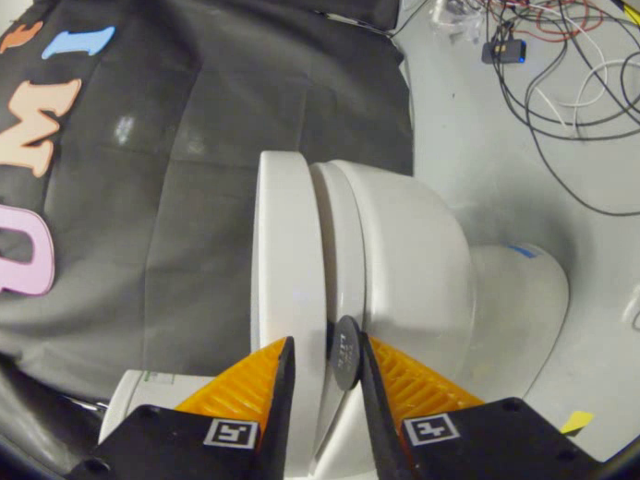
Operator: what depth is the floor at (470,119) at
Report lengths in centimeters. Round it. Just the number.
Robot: 51
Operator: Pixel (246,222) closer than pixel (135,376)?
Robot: no
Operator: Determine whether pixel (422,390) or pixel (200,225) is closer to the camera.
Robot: pixel (422,390)
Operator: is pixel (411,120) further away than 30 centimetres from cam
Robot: yes
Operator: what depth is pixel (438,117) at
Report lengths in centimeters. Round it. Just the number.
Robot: 62
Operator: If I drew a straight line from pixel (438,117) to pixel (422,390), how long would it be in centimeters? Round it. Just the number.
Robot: 70
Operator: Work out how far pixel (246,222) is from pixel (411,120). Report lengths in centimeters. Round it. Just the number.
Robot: 55
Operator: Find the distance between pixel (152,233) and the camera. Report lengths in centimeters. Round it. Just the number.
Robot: 63
